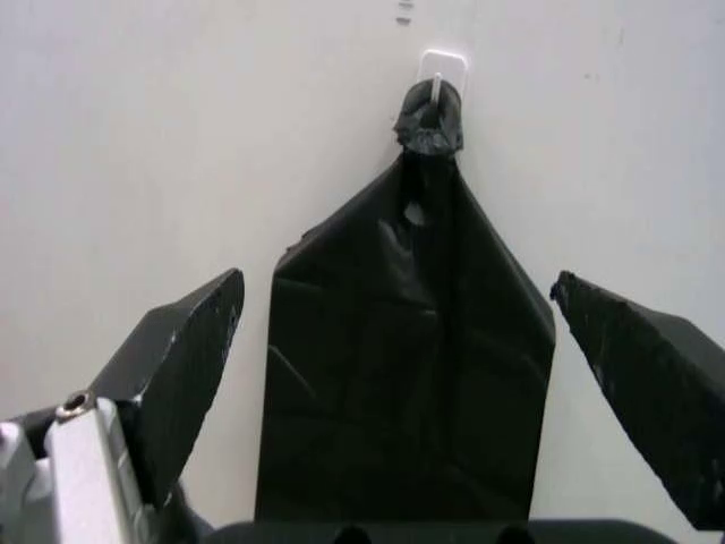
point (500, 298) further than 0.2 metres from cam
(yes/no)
yes
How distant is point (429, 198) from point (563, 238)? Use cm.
Approximately 13.8 centimetres.
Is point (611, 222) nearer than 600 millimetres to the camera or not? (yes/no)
yes
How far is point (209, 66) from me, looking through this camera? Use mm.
That's 464 millimetres.
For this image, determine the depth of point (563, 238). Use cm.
Looks like 37.1 centimetres.
